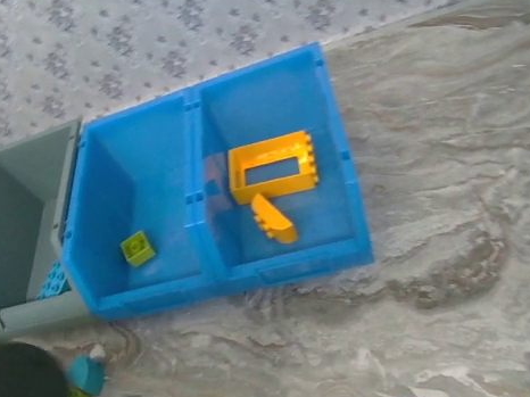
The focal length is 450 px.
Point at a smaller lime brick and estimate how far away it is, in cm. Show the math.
Pixel: (137, 248)
Endpoints: (130, 237), (144, 262)
Size in the image = √((144 - 130)² + (262 - 237)²) = 29 px
True size ≈ 3.7 cm
Depth = focal length × true size / size in the image = 450 × 3.7 / 29 = 57.4 cm
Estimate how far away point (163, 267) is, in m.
0.546
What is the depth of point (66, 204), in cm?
49.7
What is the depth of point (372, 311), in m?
0.435
